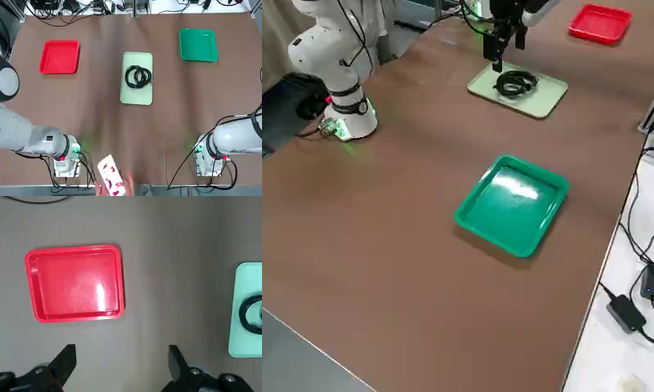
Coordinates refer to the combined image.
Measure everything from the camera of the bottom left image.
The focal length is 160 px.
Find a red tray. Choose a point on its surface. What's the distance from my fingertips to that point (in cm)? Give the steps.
Where the fingertips would meet: pixel (123, 347), depth ≈ 15.6 cm
Red tray: pixel (76, 282), depth ≈ 57.8 cm
Ahead = object depth − fingertip depth = 57.8 − 15.6 = 42.2 cm
Right of the fingertips ≈ -19.5 cm
Down from the fingertips ≈ -10.0 cm
Total distance = √(ahead² + right² + down²) = √(42.2² + (-19.5)² + (-10.0)²) = 47.6 cm
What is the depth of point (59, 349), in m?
0.625
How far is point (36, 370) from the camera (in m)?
0.097
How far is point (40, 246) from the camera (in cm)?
56.0
